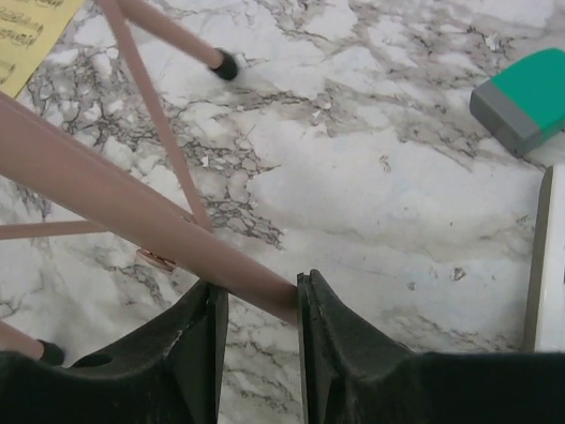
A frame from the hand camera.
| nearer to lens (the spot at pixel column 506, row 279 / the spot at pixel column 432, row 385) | The spot at pixel column 432, row 385 |
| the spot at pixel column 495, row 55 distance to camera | 0.262 metres |
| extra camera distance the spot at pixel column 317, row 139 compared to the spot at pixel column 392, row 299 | 0.051 metres |
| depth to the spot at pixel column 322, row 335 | 0.096 metres |
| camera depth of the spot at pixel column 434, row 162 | 0.251 metres |
